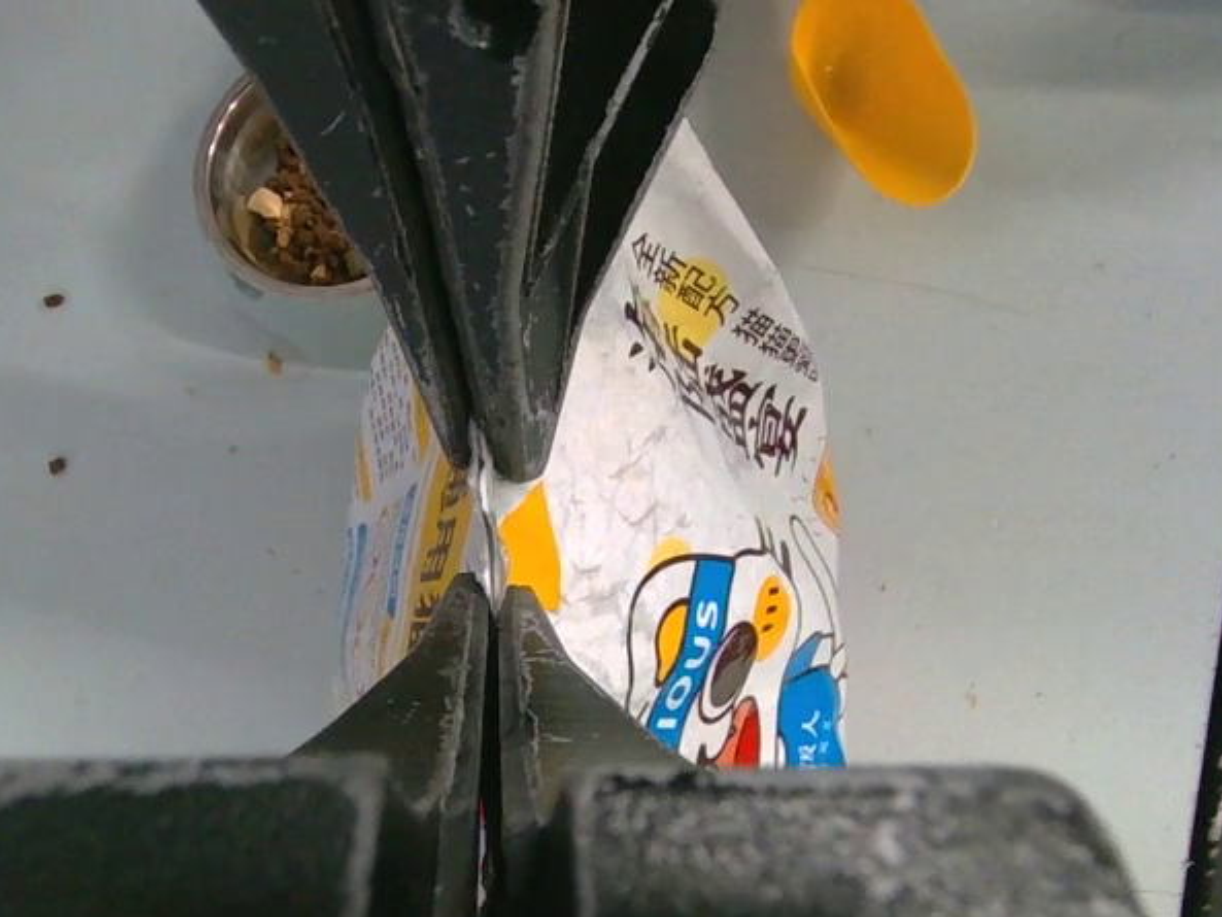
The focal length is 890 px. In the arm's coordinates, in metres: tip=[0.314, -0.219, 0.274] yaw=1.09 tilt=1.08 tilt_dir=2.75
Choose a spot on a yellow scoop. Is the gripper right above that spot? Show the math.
Yellow scoop: pixel (876, 77)
Going straight down, the gripper lands at: (596, 644)
Offset right in the image ≈ 0.139 m
Offset up in the image ≈ 0.260 m
Image right, in the arm's axes = (cos(yaw), sin(yaw)) = (cos(1.09), sin(1.09)) = (0.462, 0.887)
Image up, in the arm's axes = (-sin(yaw), cos(yaw)) = (-0.887, 0.462)
Move = offset right × image right + offset up × image up = 0.139 × (0.462, 0.887) + 0.260 × (-0.887, 0.462) = (-0.166, 0.243) m
Goal = tip + move = (0.314, -0.219) + (-0.166, 0.243) = (0.148, 0.024) m
Distance to move = √((-0.166)² + 0.243²) = 0.294 m
Lined up (within 0.02 m)? 0.294 ≥ 0.02, so no
